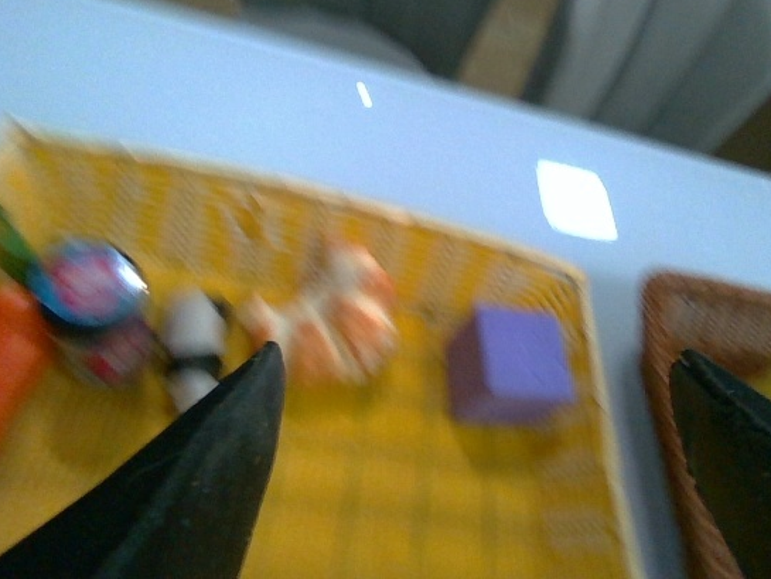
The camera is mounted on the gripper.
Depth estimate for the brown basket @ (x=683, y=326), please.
18.0 inches
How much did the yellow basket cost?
Can't tell from the photo.
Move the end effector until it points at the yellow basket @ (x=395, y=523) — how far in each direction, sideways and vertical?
0.9 inches left, 8.9 inches down
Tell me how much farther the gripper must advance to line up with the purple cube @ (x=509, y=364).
7.0 inches
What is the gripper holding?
Nothing.
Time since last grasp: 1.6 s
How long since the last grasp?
1.6 s
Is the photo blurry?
Yes, it's blurry.
